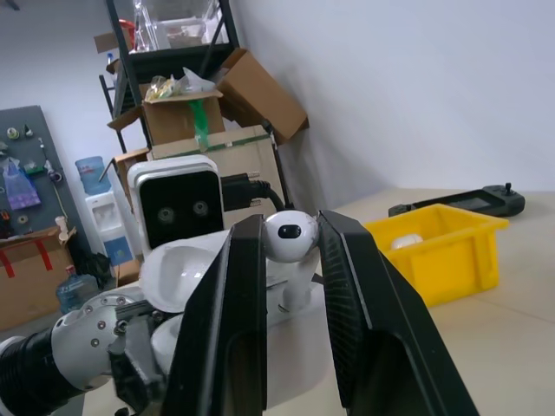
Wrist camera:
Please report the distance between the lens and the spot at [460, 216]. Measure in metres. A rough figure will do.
0.43
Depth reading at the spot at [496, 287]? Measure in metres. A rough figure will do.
0.38
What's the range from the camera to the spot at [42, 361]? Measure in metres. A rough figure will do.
0.21
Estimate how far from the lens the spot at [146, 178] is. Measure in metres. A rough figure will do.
0.17
